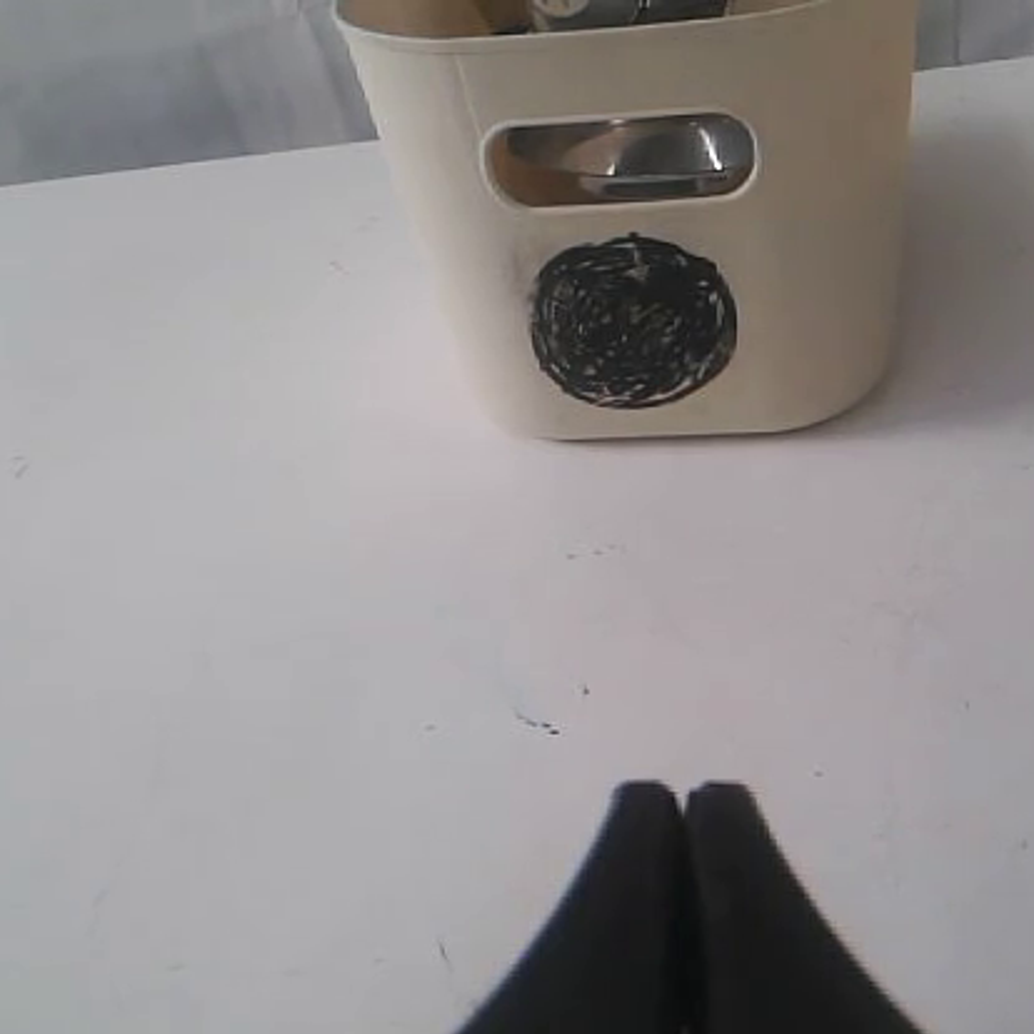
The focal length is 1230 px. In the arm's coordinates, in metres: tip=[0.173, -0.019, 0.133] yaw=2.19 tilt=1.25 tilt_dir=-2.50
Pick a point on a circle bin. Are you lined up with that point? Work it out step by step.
Circle bin: at (830, 251)
Spot straight below the gripper: below the image
Gap right in the image: about 0.044 m
Gap up in the image: about 0.277 m
Image right, in the arm's axes = (cos(yaw), sin(yaw)) = (cos(2.19), sin(2.19)) = (-0.580, 0.814)
Image up, in the arm's axes = (-sin(yaw), cos(yaw)) = (-0.814, -0.580)
Move = gap right * image right + gap up * image up = 0.044 * (-0.580, 0.814) + 0.277 * (-0.814, -0.580) = (-0.251, -0.125) m
Goal = tip + move = (0.173, -0.019) + (-0.251, -0.125) = (-0.078, -0.144) m
Distance to move = sqrt((-0.251)^2 + (-0.125)^2) = 0.280 m
Lined up (within 0.02 m)? 0.280 >= 0.02, so no
